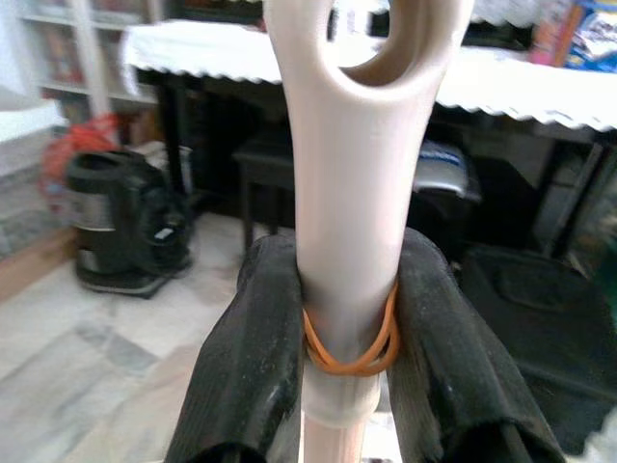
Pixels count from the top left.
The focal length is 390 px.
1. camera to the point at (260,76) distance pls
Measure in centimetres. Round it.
Roughly 105cm from the viewpoint.
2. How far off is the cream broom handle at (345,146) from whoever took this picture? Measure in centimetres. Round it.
About 6cm.
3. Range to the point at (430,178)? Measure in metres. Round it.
Approximately 0.98m.
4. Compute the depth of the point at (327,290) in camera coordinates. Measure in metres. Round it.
Approximately 0.07m.
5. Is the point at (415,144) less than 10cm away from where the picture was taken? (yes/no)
Yes
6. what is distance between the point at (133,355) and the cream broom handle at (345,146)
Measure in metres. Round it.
Just about 1.12m.
